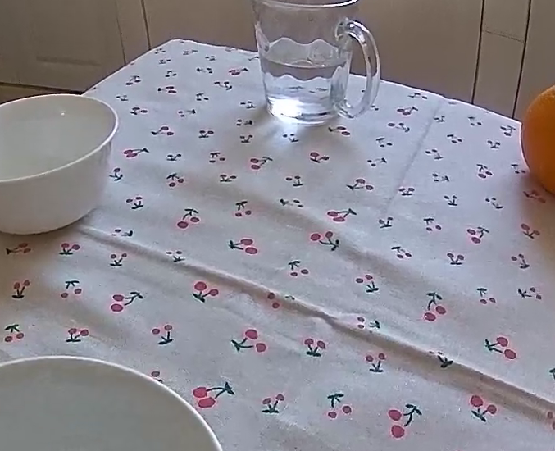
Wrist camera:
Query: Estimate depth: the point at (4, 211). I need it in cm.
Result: Looks like 31.4 centimeters.
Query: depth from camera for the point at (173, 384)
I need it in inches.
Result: 10.5 inches.
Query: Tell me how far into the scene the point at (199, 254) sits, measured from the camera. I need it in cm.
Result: About 33.9 centimeters.
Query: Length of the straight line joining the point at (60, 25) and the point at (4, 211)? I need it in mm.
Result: Just about 1343 millimeters.
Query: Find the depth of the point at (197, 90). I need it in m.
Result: Roughly 0.510 meters.
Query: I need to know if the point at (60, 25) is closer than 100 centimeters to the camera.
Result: Nope
